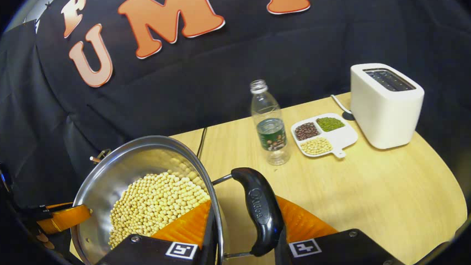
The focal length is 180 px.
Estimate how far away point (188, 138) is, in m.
0.64
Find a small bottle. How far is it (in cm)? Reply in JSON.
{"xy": [265, 105], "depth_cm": 32.8}
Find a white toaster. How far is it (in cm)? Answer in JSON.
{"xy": [387, 94], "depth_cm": 24.8}
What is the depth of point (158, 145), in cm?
19.9
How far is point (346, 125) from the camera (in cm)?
40.6
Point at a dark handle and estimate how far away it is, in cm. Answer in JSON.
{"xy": [262, 205], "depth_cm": 10.2}
